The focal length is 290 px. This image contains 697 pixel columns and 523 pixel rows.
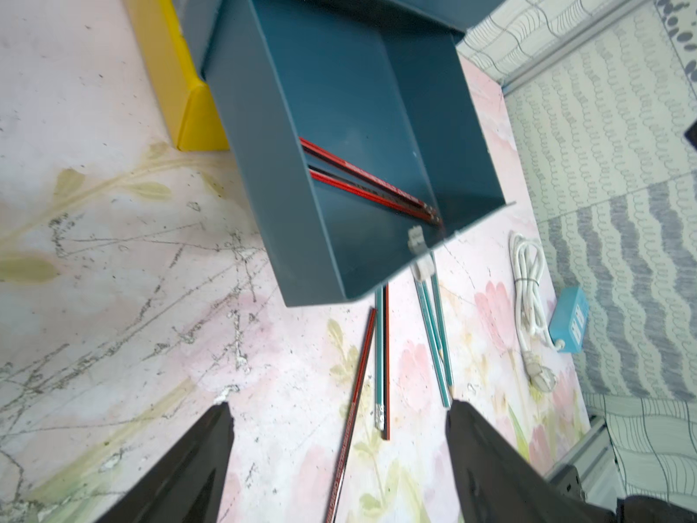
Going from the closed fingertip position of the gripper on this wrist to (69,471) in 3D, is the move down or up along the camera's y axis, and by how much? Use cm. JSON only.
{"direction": "down", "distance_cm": 5.5}

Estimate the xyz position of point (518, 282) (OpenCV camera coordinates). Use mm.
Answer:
(283, 33, 502)

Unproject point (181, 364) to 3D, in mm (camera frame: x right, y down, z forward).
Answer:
(-111, 63, 192)

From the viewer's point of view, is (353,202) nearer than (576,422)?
Yes

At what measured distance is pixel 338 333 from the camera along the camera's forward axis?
272mm

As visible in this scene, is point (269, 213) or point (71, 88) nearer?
point (269, 213)

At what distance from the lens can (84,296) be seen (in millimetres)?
169

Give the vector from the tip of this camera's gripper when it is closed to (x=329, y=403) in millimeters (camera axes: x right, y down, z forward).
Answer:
(-14, 64, 155)

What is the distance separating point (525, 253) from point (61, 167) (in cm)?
61.1

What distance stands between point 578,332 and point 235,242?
2.038 ft

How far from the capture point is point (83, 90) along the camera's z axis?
190mm

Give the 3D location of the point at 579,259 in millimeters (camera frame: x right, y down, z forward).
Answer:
(493, -3, 644)

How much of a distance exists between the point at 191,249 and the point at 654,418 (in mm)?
802

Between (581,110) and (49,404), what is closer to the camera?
(49,404)

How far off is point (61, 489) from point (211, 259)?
0.14 m

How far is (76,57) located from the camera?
0.630 ft

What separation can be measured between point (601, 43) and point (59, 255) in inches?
37.10

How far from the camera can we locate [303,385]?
0.24 metres

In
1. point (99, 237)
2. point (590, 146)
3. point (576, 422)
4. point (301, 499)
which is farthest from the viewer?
point (590, 146)

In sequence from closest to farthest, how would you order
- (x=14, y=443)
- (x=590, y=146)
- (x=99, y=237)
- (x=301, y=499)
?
(x=14, y=443)
(x=99, y=237)
(x=301, y=499)
(x=590, y=146)

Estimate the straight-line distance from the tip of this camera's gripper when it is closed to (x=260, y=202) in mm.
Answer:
105

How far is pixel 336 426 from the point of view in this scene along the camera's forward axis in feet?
0.82

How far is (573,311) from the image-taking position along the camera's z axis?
56.4 centimetres

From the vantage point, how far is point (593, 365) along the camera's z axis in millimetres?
620

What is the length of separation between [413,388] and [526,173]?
651 millimetres

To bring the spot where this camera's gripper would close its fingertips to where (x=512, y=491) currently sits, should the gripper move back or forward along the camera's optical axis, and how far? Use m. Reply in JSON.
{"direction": "back", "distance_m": 0.031}

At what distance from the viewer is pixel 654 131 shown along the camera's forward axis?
22.10 inches
